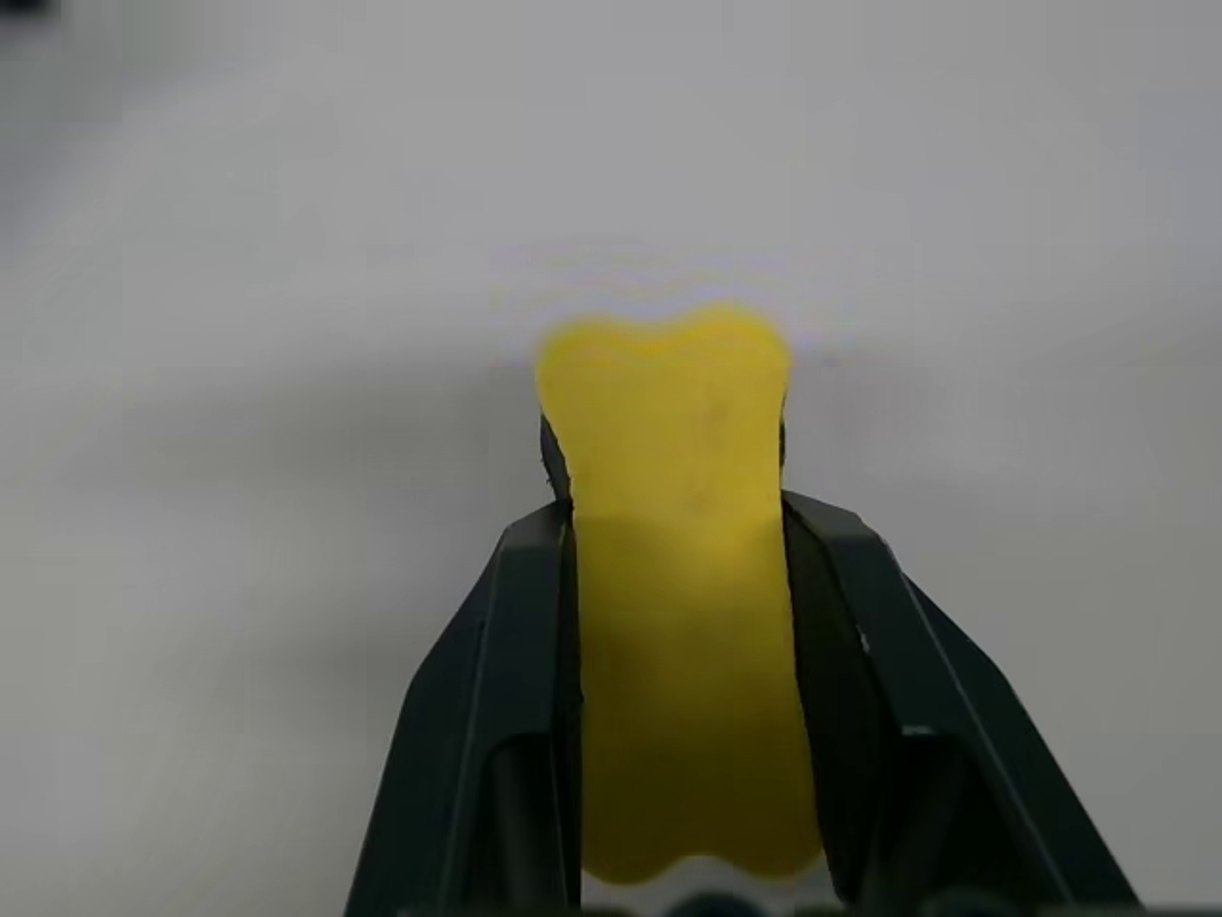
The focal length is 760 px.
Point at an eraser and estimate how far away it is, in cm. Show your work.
Location: (669, 574)
Edges: (660, 323), (695, 855)
Apparent size = √((695 - 660)² + (855 - 323)²) = 533 px
Physical size ≈ 6.4 cm
Distance = focal length × physical size / apparent size = 760 × 6.4 / 533 = 9.1 cm
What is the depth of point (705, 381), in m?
0.10
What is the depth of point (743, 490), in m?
0.09
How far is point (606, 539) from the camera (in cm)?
9.0
